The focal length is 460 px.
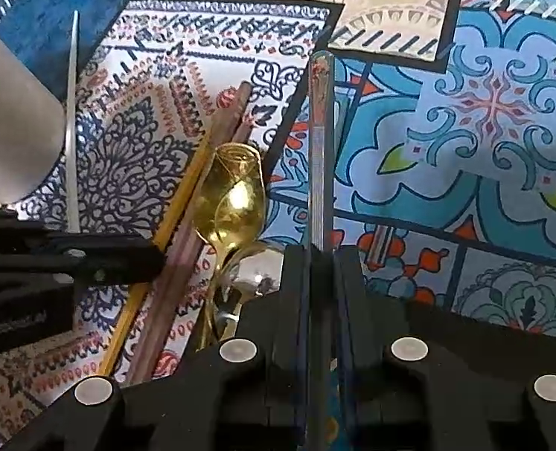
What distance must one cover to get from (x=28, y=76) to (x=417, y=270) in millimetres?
244

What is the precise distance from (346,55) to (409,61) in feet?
0.114

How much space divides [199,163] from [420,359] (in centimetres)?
17.8

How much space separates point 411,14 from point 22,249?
0.233 m

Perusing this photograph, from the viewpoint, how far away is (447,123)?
0.199 meters

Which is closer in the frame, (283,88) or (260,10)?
(283,88)

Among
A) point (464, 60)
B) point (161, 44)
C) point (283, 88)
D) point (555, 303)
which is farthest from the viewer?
point (161, 44)

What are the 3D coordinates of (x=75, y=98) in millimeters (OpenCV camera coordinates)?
(-140, -81, 283)

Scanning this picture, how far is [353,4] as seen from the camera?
242mm

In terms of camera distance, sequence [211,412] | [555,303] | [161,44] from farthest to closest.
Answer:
[161,44] > [555,303] > [211,412]

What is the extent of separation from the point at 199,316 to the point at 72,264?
6.5cm

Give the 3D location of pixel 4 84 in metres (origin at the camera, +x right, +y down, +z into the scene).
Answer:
(-0.156, -0.072, 0.217)

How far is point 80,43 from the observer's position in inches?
12.20

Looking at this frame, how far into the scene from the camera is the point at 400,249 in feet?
0.611

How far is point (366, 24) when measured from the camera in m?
0.235

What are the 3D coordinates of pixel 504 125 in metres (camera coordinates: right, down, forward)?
(0.104, -0.043, 0.189)

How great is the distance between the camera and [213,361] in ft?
0.268

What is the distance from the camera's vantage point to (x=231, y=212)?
0.206m

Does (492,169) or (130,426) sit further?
(492,169)

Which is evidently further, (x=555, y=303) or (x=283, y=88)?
(x=283, y=88)

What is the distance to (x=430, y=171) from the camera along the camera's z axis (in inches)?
7.63

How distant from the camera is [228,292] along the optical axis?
20.3 cm

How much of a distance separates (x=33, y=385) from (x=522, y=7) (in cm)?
34.0
